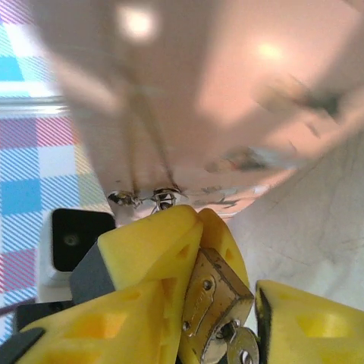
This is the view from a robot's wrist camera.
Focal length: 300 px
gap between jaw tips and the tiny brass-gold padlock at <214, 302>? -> 0.7 centimeters.
